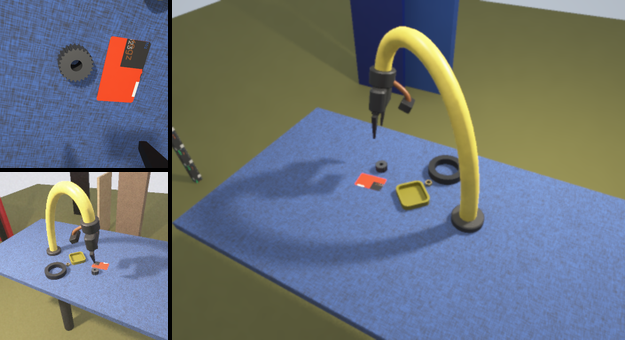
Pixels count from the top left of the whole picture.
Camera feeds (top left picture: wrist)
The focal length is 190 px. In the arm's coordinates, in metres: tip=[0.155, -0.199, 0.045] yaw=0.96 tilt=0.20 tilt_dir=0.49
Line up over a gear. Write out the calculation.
Gear: pixel (77, 68)
Going straight down, the gripper lands at: (53, 69)
Error right in the image ≈ 0.026 m
Error up in the image ≈ 0.005 m
Image right, in the arm's axes = (cos(yaw), sin(yaw)) = (cos(0.96), sin(0.96)) = (0.574, 0.819)
Image up, in the arm's axes = (-sin(yaw), cos(yaw)) = (-0.819, 0.574)
Move = error right × image right + error up × image up = 0.026 × (0.574, 0.819) + 0.005 × (-0.819, 0.574) = (0.011, 0.024) m
New position = tip + move = (0.155, -0.199) + (0.011, 0.024) = (0.166, -0.175) m
Length of the move = √(0.011² + 0.024²) = 0.026 m
Lined up before the move (within 0.02 m)? 0.026 ≥ 0.02, so no
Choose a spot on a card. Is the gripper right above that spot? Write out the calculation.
Card: pixel (122, 69)
Going straight down, the gripper lands at: (53, 69)
Error right in the image ≈ 0.086 m
Error up in the image ≈ -0.007 m
Image right, in the arm's axes = (cos(yaw), sin(yaw)) = (cos(0.96), sin(0.96)) = (0.574, 0.819)
Image up, in the arm's axes = (-sin(yaw), cos(yaw)) = (-0.819, 0.574)
Move = error right × image right + error up × image up = 0.086 × (0.574, 0.819) + (-0.007) × (-0.819, 0.574) = (0.055, 0.066) m
New position = tip + move = (0.155, -0.199) + (0.055, 0.066) = (0.210, -0.133) m
Length of the move = √(0.055² + 0.066²) = 0.086 m
Lined up (within 0.02 m)? 0.086 ≥ 0.02, so no
